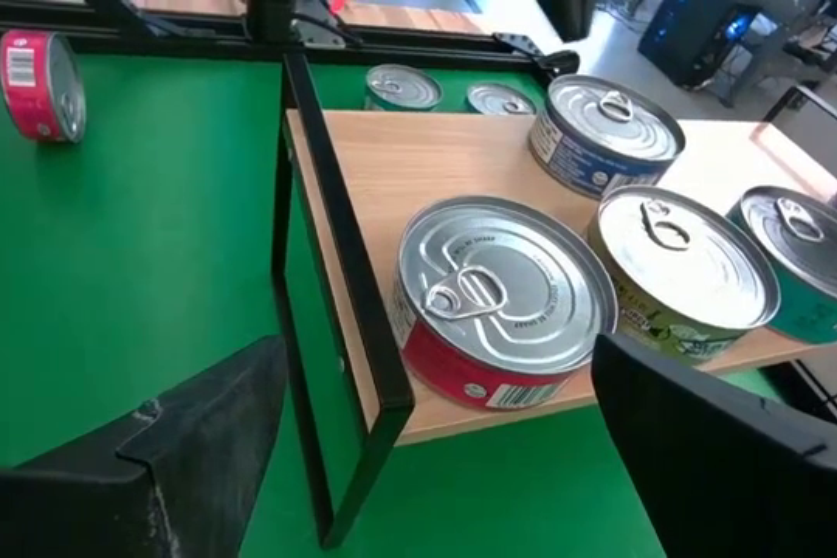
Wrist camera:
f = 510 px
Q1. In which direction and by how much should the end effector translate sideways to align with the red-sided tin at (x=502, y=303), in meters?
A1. 0.025 meters to the right.

